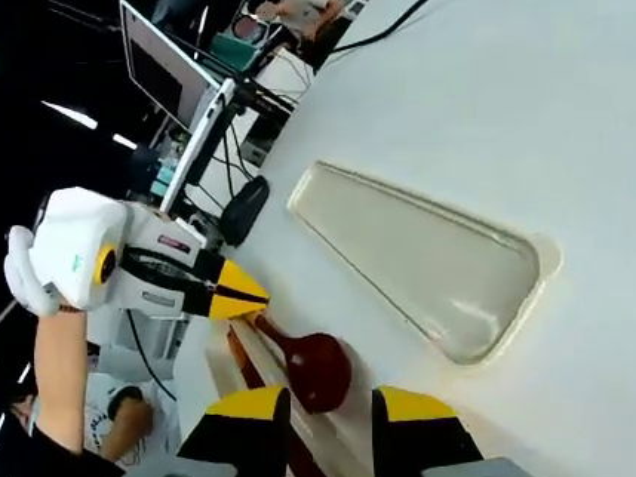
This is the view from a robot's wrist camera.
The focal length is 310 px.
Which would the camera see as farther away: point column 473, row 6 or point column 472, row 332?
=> Point column 473, row 6.
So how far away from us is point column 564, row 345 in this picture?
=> 72 mm from the camera.
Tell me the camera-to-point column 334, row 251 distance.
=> I'd estimate 211 mm.
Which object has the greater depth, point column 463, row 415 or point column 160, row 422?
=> I think point column 160, row 422.
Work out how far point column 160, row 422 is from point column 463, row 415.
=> They're about 827 mm apart.
